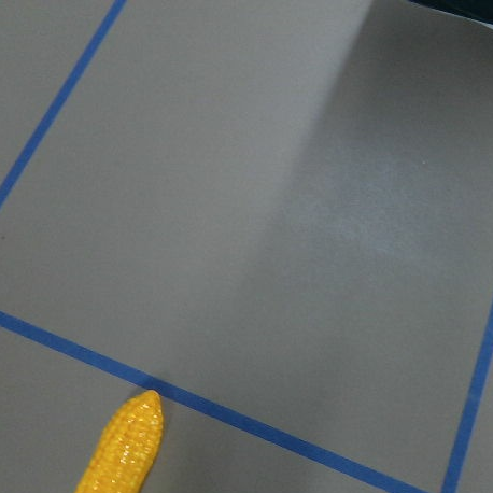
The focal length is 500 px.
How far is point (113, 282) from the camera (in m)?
0.388
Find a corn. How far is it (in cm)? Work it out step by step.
Position in the image: (108, 490)
Edges: (96, 447), (146, 472)
Size in the image = √((146 - 96)² + (472 - 447)²) = 56 px
True size ≈ 3.6 cm
Distance = focal length × true size / size in the image = 500 × 3.6 / 56 = 32.1 cm
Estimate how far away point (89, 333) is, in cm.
37.7
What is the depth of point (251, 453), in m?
0.357
